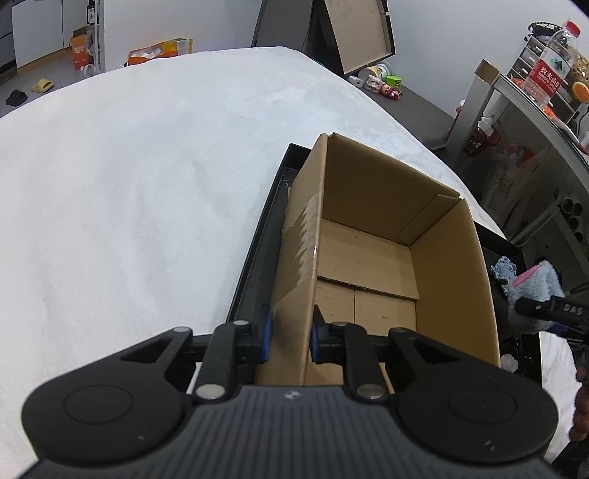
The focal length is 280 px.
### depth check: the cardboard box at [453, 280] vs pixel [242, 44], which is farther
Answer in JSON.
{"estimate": "pixel [242, 44]"}

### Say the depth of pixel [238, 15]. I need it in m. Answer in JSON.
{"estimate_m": 1.149}

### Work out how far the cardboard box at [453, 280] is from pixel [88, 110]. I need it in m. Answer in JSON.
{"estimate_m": 0.552}

